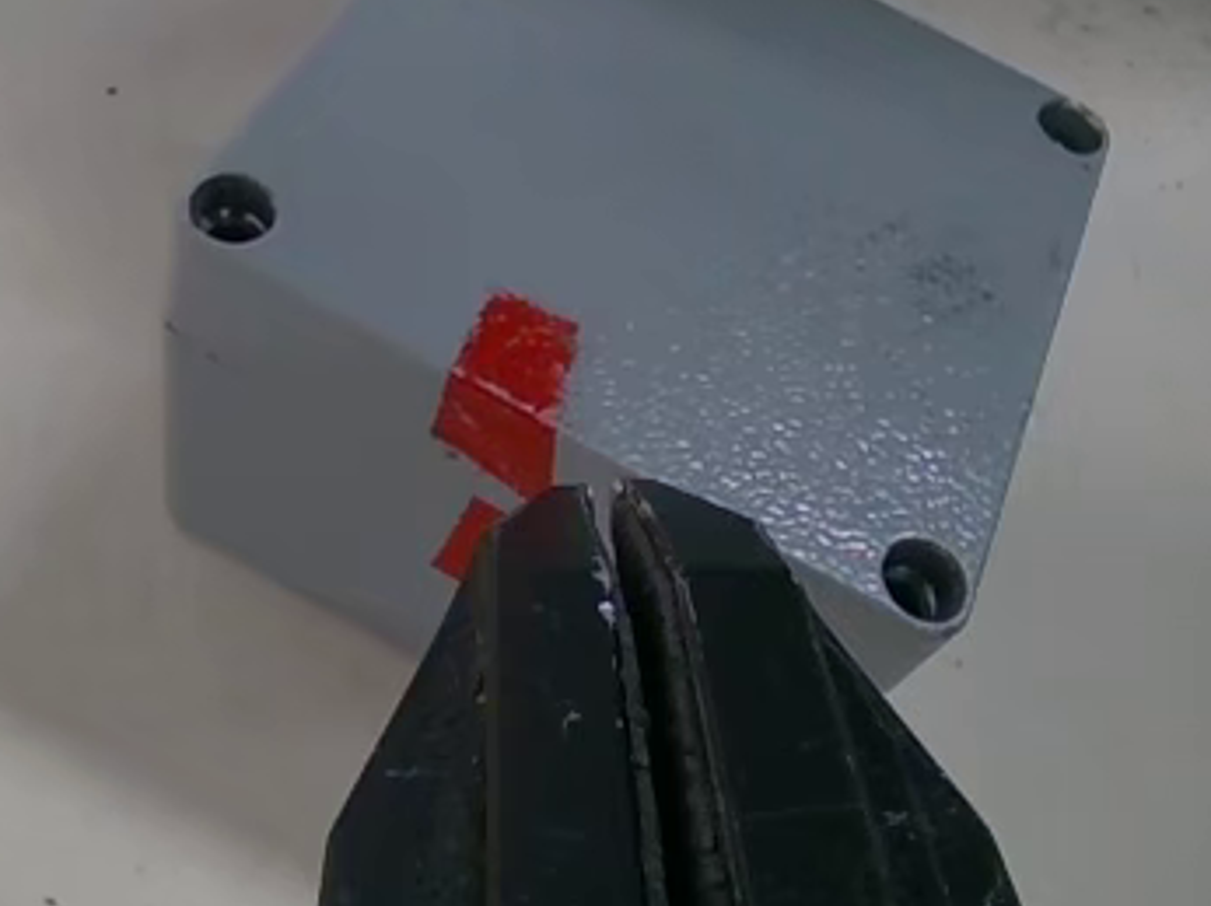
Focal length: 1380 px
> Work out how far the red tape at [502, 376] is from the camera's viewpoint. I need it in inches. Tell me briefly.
Close to 4.5 inches.
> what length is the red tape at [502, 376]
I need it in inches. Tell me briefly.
Somewhere around 0.6 inches.
